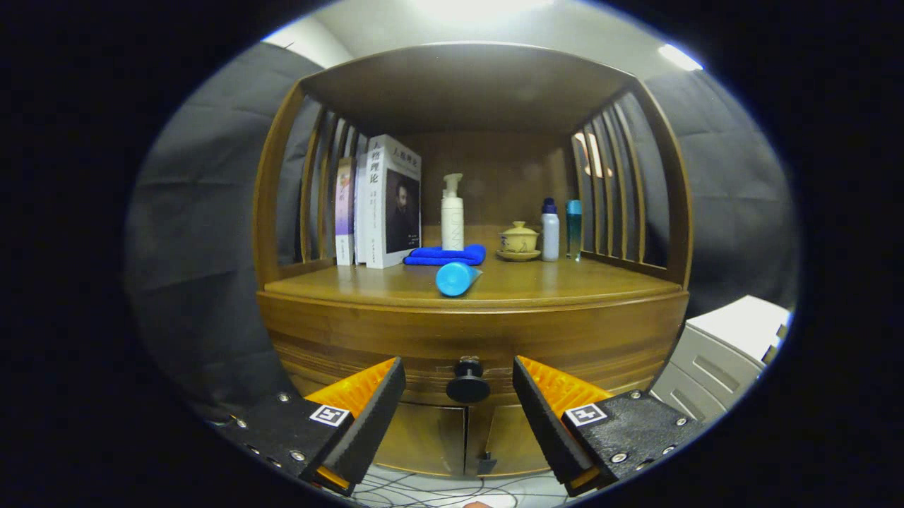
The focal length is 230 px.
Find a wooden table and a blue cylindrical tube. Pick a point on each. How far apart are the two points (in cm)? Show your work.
Wooden table: pixel (565, 286), depth ≈ 24.1 cm
Blue cylindrical tube: pixel (456, 278), depth ≈ 20.6 cm
Difference in the image plane ≈ 12.3 cm
Depth difference = 24.1 − 20.6 = 3.5 cm
Total distance = √(difference in the image plane² + depth difference²) = √(12.3² + 3.5²) = 12.8 cm
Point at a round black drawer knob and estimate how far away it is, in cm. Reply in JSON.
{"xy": [467, 385], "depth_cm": 15.6}
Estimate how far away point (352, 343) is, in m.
0.20
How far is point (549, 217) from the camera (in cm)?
41.5
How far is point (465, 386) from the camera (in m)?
0.16
